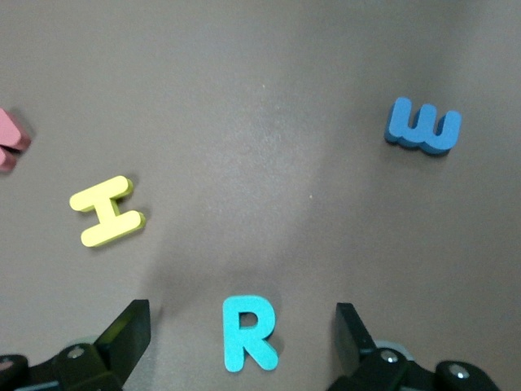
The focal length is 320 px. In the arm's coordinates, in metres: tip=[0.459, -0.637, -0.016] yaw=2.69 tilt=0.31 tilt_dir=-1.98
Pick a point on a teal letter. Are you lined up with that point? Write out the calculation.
Teal letter: at (239, 338)
Going straight down, the gripper lands at: (243, 318)
Offset right in the image ~ 0.000 m
Offset up in the image ~ -0.007 m
Image right, in the arm's axes = (cos(yaw), sin(yaw)) = (cos(2.69), sin(2.69)) = (-0.900, 0.436)
Image up, in the arm's axes = (-sin(yaw), cos(yaw)) = (-0.436, -0.900)
Move = offset right * image right + offset up * image up = 0.000 * (-0.900, 0.436) + (-0.007) * (-0.436, -0.900) = (0.003, 0.006) m
New position = tip + move = (0.459, -0.637) + (0.003, 0.006) = (0.462, -0.631) m
Distance to move = sqrt(0.003**2 + 0.006**2) = 0.007 m
Lined up (within 0.02 m)? 0.007 < 0.02, so yes
